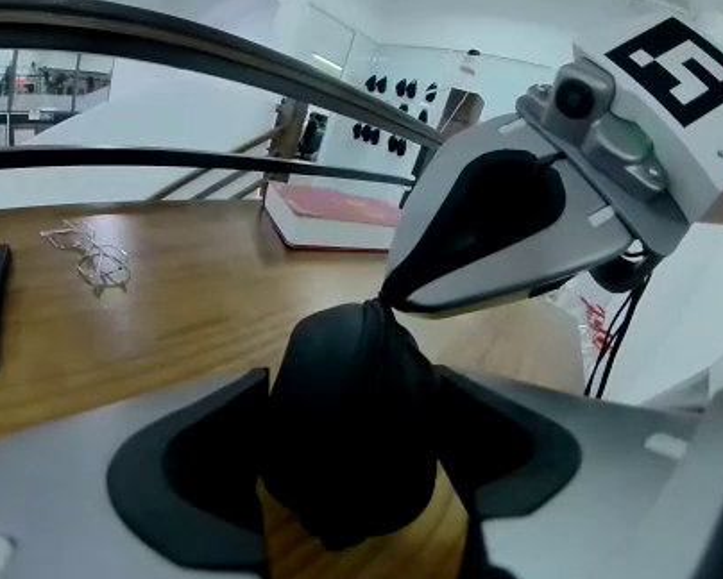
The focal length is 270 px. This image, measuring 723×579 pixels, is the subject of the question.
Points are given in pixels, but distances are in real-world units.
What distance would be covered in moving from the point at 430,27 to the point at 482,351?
422.2 centimetres

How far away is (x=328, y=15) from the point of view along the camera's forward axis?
2.272m

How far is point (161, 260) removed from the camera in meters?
0.240

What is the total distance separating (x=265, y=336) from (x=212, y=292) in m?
0.073

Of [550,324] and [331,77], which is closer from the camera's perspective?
[550,324]

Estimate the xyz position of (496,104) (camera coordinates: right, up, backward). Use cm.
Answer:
(165.0, 211.6, -255.0)

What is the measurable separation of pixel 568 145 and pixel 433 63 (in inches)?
155.04

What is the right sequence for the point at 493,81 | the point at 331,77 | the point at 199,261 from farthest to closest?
the point at 493,81 > the point at 331,77 > the point at 199,261

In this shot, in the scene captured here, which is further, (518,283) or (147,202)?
(147,202)

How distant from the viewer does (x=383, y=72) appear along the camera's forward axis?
3.069m

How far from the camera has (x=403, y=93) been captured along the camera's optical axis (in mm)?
3024

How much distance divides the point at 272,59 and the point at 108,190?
211.6cm

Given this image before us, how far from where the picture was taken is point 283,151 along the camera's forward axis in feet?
6.541

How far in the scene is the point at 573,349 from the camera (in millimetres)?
377

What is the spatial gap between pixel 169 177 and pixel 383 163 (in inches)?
108.54

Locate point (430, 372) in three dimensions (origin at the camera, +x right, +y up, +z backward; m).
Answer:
(0.030, -0.036, -0.116)

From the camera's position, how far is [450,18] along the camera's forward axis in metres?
2.350

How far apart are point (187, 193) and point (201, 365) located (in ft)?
7.040

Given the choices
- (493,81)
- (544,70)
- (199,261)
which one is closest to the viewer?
(199,261)

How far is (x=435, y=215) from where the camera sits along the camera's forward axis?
0.370ft

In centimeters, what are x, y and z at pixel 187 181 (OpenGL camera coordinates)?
(-132.3, 78.4, -168.7)

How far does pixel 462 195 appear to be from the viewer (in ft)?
0.366

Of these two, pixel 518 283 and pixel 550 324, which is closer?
pixel 518 283
